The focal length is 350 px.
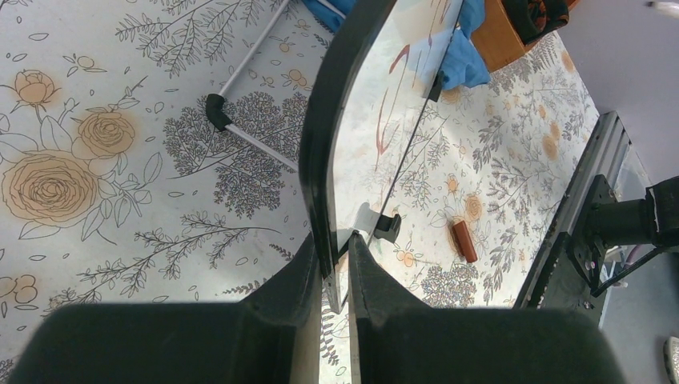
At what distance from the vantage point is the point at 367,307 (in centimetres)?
7.1

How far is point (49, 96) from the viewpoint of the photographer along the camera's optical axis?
186 mm

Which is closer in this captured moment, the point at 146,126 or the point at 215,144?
the point at 146,126

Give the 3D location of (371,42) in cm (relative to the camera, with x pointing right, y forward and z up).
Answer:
(0.6, 7.1, 3.2)

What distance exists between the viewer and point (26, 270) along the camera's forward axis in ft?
0.55

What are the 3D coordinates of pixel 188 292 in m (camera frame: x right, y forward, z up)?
(-0.091, 0.205, -0.058)

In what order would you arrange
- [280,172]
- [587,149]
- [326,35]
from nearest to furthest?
[280,172]
[326,35]
[587,149]

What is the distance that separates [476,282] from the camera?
0.35 metres

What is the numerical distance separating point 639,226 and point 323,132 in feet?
1.82

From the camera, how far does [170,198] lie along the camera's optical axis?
210 millimetres

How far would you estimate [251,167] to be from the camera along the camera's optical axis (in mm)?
242

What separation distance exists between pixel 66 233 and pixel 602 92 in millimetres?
862

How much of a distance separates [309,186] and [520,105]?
49.4 cm

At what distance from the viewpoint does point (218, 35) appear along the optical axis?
24.9cm

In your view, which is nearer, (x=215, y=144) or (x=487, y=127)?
(x=215, y=144)

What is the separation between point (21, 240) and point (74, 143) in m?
0.06

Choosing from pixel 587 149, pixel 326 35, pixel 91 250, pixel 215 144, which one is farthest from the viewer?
pixel 587 149

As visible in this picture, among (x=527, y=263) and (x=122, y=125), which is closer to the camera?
(x=122, y=125)

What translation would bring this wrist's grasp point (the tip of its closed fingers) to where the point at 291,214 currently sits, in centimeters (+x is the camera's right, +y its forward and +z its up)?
(-3.4, 10.2, 0.5)

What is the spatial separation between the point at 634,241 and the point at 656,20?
39.7 centimetres

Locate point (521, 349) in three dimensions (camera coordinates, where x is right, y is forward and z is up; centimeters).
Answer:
(1.7, 3.1, -1.4)

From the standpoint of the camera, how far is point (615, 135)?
655 mm

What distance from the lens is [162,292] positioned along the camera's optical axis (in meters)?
0.20

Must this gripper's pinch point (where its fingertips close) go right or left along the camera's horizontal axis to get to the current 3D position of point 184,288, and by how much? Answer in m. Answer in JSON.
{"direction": "left", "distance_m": 0.091}

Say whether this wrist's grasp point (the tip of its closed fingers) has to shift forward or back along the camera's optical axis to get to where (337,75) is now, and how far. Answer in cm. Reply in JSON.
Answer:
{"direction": "back", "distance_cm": 8.2}

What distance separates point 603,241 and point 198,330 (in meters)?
0.61

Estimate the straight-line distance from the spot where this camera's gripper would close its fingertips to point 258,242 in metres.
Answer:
0.10
